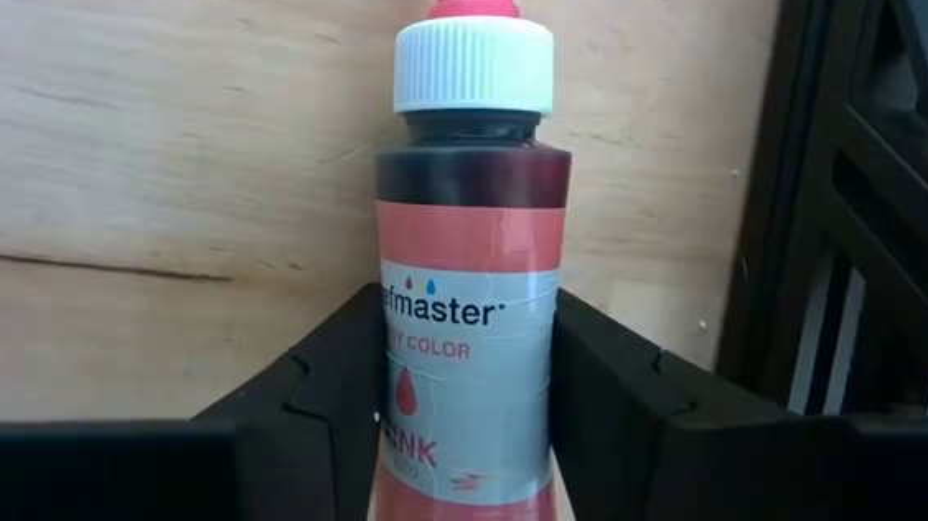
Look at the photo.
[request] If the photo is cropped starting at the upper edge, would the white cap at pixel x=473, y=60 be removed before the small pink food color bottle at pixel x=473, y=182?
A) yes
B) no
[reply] A) yes
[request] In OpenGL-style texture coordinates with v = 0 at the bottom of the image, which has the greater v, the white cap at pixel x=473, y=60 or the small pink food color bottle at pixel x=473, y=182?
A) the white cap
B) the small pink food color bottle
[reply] A) the white cap
